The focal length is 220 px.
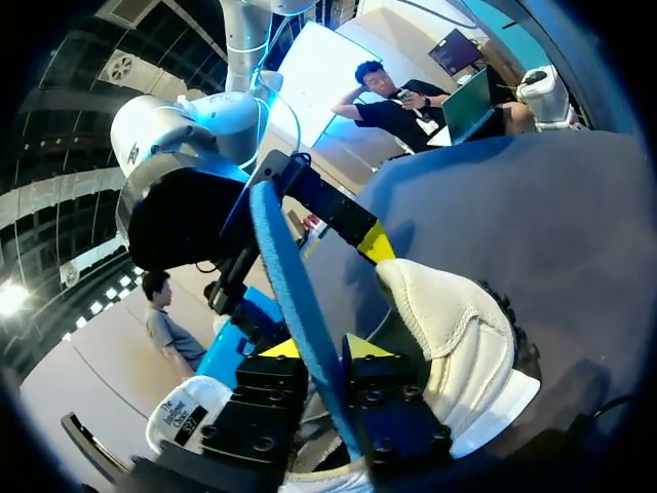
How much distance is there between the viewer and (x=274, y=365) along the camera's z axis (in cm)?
7.9

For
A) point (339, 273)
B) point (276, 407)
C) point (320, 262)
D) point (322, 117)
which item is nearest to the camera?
point (276, 407)

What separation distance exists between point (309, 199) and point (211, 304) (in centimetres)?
11.5

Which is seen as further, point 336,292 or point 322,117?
point 322,117

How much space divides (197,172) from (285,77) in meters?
1.92

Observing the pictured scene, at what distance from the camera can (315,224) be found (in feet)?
5.96

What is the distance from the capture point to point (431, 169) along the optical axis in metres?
0.41

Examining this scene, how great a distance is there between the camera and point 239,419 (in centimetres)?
5.1

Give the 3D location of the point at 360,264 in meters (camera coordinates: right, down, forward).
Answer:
(0.068, 0.027, 0.435)

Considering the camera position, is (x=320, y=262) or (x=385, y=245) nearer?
(x=385, y=245)

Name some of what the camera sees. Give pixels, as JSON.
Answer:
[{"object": "insole", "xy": [292, 268]}]

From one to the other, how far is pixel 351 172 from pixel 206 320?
2265 millimetres

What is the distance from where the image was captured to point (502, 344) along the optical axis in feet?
0.22

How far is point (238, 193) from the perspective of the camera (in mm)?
133

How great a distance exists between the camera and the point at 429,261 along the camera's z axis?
25.4 cm

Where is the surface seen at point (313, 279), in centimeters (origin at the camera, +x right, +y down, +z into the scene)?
(-4.0, 8.6, 64.5)

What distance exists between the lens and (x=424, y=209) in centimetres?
34.7

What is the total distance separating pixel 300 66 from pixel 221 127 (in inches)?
66.33
